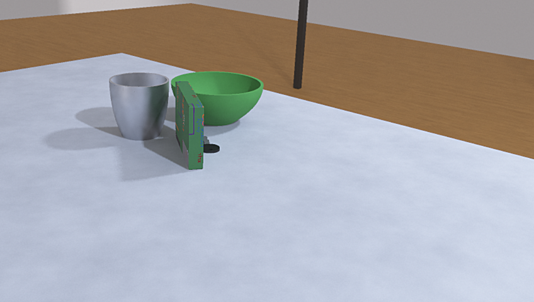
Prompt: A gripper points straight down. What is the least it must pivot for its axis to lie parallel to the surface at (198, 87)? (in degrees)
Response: 27 deg.

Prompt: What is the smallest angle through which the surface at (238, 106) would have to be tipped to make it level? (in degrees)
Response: 66 deg.

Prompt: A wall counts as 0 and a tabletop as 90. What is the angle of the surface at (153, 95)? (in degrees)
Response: 2 deg.

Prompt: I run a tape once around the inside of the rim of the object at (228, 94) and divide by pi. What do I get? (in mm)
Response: 113 millimeters.

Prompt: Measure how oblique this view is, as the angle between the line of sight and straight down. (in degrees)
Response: 69 deg.

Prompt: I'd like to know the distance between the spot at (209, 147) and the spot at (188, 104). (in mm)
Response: 86 millimeters.

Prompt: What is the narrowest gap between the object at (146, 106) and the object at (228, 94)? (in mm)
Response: 16 millimeters.

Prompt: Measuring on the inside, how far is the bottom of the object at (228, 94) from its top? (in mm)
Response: 48 millimeters.

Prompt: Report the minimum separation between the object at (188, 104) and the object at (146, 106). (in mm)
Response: 9 millimeters.

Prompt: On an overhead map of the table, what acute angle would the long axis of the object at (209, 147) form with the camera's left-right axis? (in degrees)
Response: 85 deg.

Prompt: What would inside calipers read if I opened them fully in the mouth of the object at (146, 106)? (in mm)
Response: 64 millimeters.

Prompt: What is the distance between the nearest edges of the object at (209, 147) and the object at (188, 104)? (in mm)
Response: 6 millimeters.

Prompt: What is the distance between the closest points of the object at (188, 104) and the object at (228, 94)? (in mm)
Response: 14 millimeters.

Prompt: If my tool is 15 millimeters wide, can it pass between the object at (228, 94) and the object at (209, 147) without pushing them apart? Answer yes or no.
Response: Yes.

